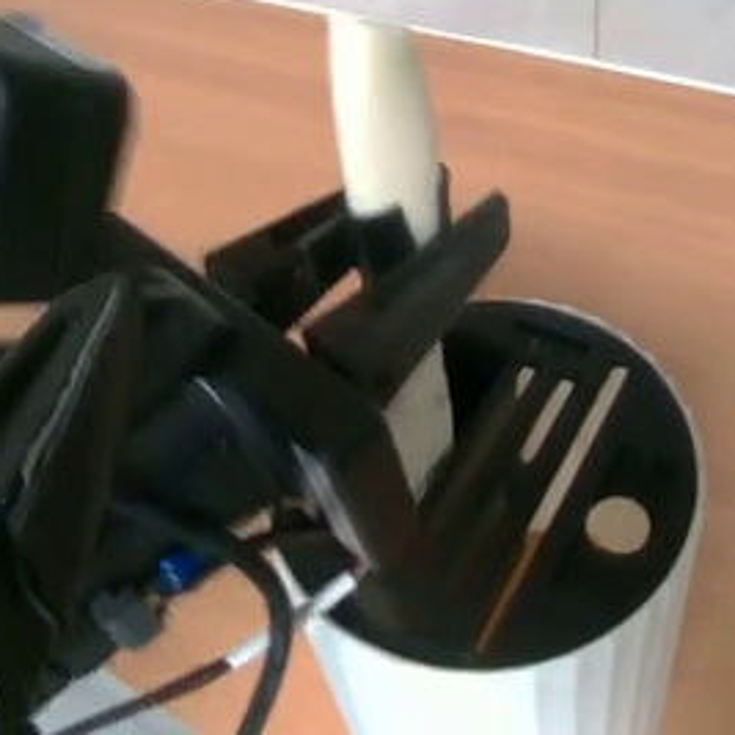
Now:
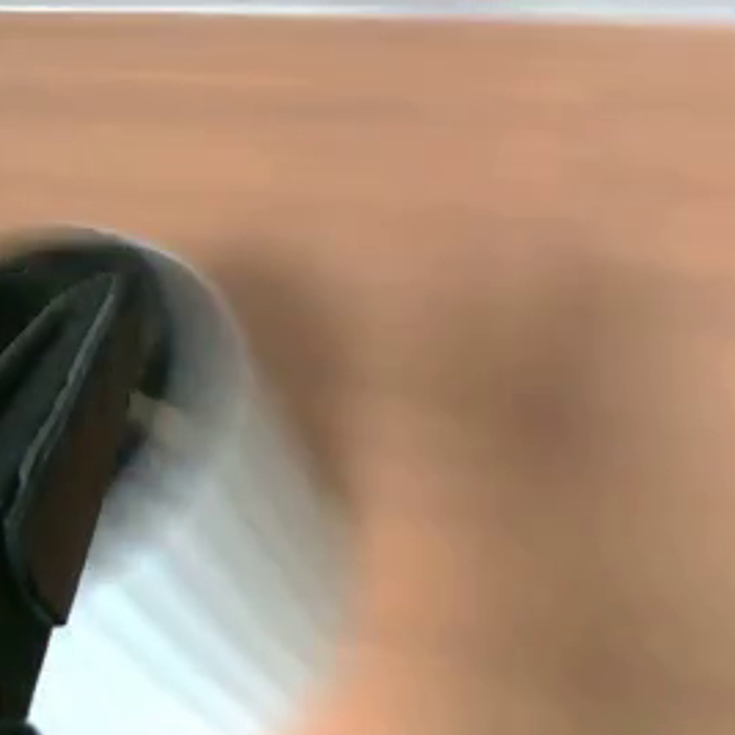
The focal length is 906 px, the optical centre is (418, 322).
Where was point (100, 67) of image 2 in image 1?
[488, 92]
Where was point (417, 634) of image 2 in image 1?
out of view
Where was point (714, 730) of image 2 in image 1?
out of view
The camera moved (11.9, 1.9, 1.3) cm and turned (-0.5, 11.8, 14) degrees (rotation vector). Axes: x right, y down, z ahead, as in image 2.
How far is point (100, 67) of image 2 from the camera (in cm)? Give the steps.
Match in image 1: (488, 92)
Lens distortion: small
Without the rotation = (488, 92) rotated by (0.5, -11.8, -14) degrees = (243, 94)
Shift in x = 243 - 100 = 143 px
Pixels from centre = 243 - 418 = -175 px
Depth = (focal length × move right - pixels from centre × move ahead) / shift = (906 × 11.9 - (-175) × 1.3) / 143 = (10781.4 - (-227.5)) / 143 = 11008.9 / 143 = 77.0 cm
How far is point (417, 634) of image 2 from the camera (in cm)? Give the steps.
Match in image 1: out of view, so can't triangulate
Depth ≈ 42.9 cm
